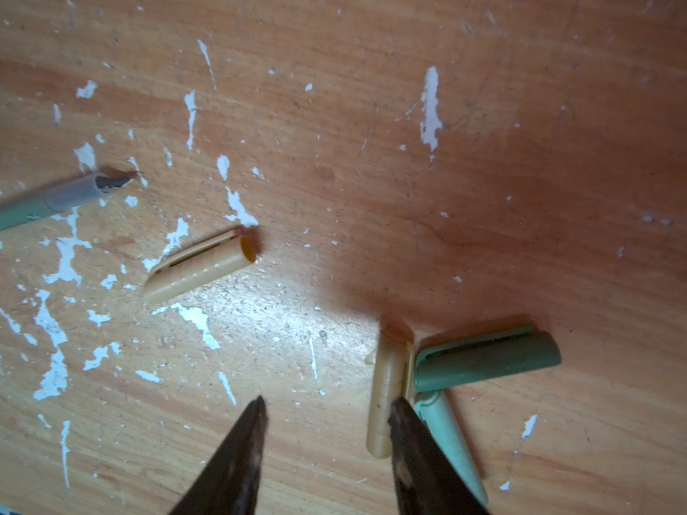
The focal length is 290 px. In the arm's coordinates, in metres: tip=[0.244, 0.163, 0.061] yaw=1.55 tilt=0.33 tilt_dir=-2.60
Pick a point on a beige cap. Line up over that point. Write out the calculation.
Beige cap: at (385, 392)
Going straight down, the gripper lands at: (342, 341)
Error right in the picture: about 0.021 m
Error up in the picture: about -0.018 m
Picture right, in the arm's axes = (cos(yaw), sin(yaw)) = (cos(1.55), sin(1.55)) = (0.021, 1.000)
Picture up, in the arm's axes = (-sin(yaw), cos(yaw)) = (-1.000, 0.021)
Move = error right * picture right + error up * picture up = 0.021 * (0.021, 1.000) + (-0.018) * (-1.000, 0.021) = (0.018, 0.021) m
Target = tip + move = (0.244, 0.163) + (0.018, 0.021) = (0.262, 0.184) m
Distance to move = sqrt(0.018^2 + 0.021^2) = 0.028 m
Lined up before moving (within 0.02 m)? 0.028 >= 0.02, so no
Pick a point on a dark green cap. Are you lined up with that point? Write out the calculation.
Dark green cap: at (487, 358)
Going straight down, the gripper lands at: (342, 341)
Error right in the picture: about 0.062 m
Error up in the picture: about 0.002 m
Picture right, in the arm's axes = (cos(yaw), sin(yaw)) = (cos(1.55), sin(1.55)) = (0.021, 1.000)
Picture up, in the arm's axes = (-sin(yaw), cos(yaw)) = (-1.000, 0.021)
Move = error right * picture right + error up * picture up = 0.062 * (0.021, 1.000) + 0.002 * (-1.000, 0.021) = (-0.001, 0.062) m
Target = tip + move = (0.244, 0.163) + (-0.001, 0.062) = (0.243, 0.225) m
Distance to move = sqrt((-0.001)^2 + 0.062^2) = 0.062 m
Lined up (within 0.02 m)? 0.062 >= 0.02, so no
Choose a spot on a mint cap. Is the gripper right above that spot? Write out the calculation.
Mint cap: at (447, 437)
Going straight down, the gripper lands at: (342, 341)
Error right in the picture: about 0.050 m
Error up in the picture: about -0.035 m
Picture right, in the arm's axes = (cos(yaw), sin(yaw)) = (cos(1.55), sin(1.55)) = (0.021, 1.000)
Picture up, in the arm's axes = (-sin(yaw), cos(yaw)) = (-1.000, 0.021)
Move = error right * picture right + error up * picture up = 0.050 * (0.021, 1.000) + (-0.035) * (-1.000, 0.021) = (0.036, 0.049) m
Target = tip + move = (0.244, 0.163) + (0.036, 0.049) = (0.280, 0.212) m
Distance to move = sqrt(0.036^2 + 0.049^2) = 0.061 m
Lined up (within 0.02 m)? 0.061 >= 0.02, so no
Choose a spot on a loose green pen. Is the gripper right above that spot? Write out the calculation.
Loose green pen: at (27, 209)
Going straight down, the gripper lands at: (342, 341)
Error right in the picture: about -0.153 m
Error up in the picture: about 0.059 m
Picture right, in the arm's axes = (cos(yaw), sin(yaw)) = (cos(1.55), sin(1.55)) = (0.021, 1.000)
Picture up, in the arm's axes = (-sin(yaw), cos(yaw)) = (-1.000, 0.021)
Move = error right * picture right + error up * picture up = -0.153 * (0.021, 1.000) + 0.059 * (-1.000, 0.021) = (-0.062, -0.152) m
Target = tip + move = (0.244, 0.163) + (-0.062, -0.152) = (0.182, 0.011) m
Distance to move = sqrt((-0.062)^2 + (-0.152)^2) = 0.164 m
Lined up (within 0.02 m)? 0.164 >= 0.02, so no
